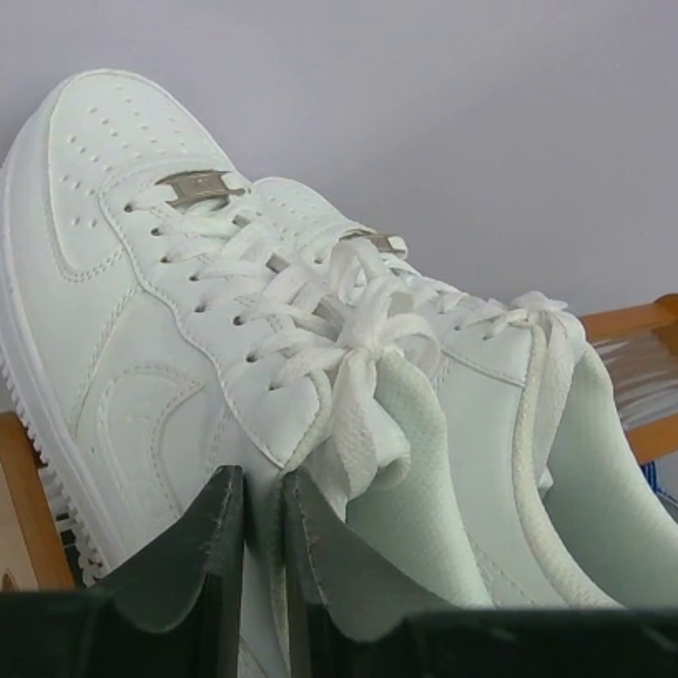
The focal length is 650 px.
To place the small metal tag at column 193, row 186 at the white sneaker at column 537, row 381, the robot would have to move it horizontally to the right in the image.
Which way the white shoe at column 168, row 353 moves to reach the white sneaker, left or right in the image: right.
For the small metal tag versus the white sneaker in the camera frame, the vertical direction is up.
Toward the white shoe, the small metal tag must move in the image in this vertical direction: down.
